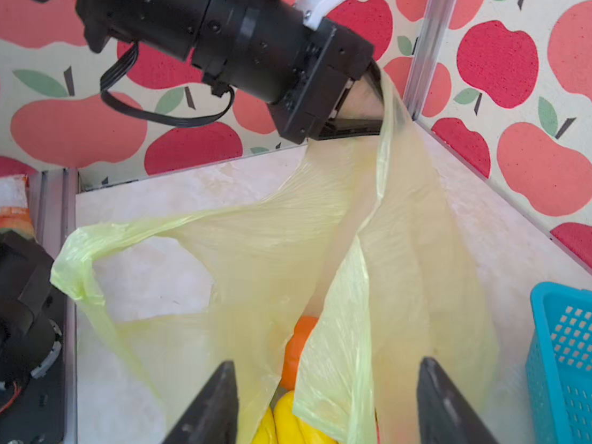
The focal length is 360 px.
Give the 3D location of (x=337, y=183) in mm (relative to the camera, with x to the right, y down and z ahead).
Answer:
(33, -28, 271)

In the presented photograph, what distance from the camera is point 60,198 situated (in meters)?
0.60

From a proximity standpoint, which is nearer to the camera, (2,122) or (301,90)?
(301,90)

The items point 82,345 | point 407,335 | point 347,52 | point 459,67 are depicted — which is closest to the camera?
point 347,52

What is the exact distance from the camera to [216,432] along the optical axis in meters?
0.08

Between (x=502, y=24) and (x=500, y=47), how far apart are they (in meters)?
0.04

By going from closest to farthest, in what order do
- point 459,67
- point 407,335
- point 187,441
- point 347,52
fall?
point 187,441 → point 347,52 → point 407,335 → point 459,67

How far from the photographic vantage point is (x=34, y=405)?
1.328 ft

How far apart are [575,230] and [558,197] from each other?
59 millimetres

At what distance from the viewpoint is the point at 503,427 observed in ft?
1.35

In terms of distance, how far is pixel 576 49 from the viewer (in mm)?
511

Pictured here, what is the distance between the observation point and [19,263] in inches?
13.89

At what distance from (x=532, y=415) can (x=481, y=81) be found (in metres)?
0.55

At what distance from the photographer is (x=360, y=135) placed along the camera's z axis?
253 millimetres

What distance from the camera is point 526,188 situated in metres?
0.66

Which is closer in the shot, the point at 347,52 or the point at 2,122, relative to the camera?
the point at 347,52

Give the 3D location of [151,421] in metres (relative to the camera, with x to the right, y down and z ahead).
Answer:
(-0.143, 0.186, 0.407)

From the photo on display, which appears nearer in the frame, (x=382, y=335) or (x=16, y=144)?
(x=382, y=335)

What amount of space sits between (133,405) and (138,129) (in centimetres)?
41.8

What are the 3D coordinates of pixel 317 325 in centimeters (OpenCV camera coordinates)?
(1.3, 5.1, 20.1)

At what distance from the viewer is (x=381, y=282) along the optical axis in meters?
0.21

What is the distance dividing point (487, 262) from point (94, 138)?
67.8 cm

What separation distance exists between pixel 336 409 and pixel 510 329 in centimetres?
41.4
